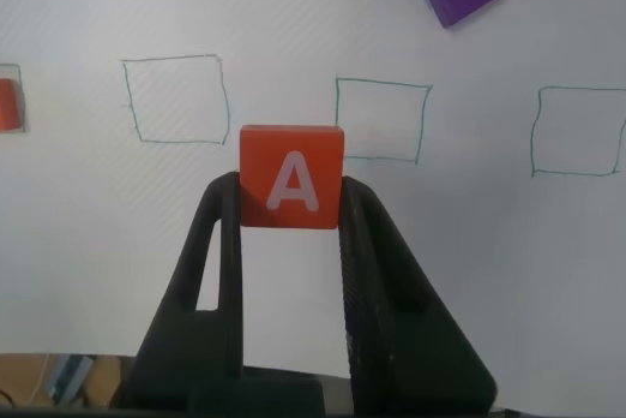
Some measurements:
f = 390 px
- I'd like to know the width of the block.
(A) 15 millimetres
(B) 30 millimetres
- (B)
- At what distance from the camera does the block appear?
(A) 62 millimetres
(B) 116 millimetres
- (B)
